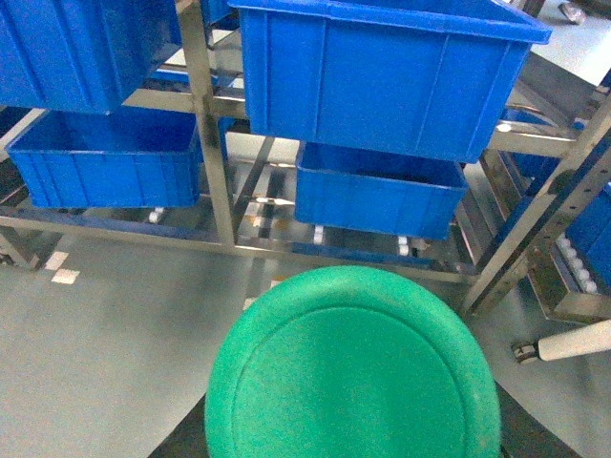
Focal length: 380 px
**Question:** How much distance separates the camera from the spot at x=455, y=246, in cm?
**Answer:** 135.2 cm

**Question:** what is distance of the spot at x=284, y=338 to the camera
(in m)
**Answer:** 0.065 m

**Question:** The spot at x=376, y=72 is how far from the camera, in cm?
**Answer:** 45.5 cm

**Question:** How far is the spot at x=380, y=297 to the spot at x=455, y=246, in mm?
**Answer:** 1379 mm

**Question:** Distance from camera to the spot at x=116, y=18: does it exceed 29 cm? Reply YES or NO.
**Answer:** YES

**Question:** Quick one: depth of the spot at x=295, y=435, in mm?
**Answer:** 65 mm

